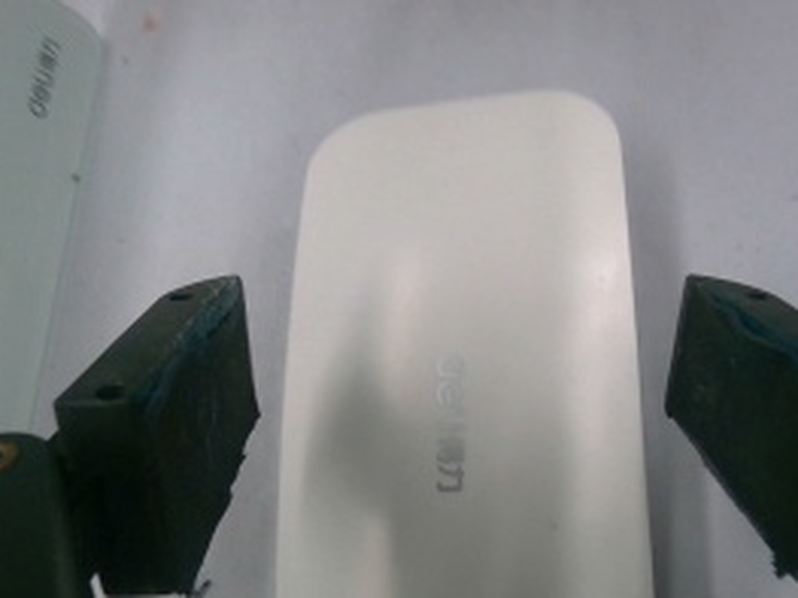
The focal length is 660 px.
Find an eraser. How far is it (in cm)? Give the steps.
Pixel: (468, 441)
Edge pixels: (283, 409), (638, 409)
Size in the image = 638 - 283 = 355 px
Real size ~ 6.2 cm
Depth = focal length * real size / size in the image = 660 * 6.2 / 355 = 11.5 cm
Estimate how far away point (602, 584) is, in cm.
10.2
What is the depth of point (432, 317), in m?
0.116
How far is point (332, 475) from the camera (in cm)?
11.4
